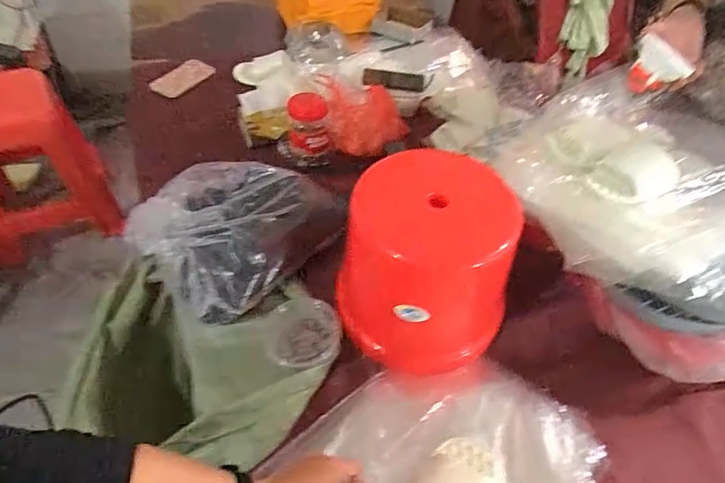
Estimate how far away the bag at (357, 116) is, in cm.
113.4
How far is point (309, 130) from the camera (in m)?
1.028
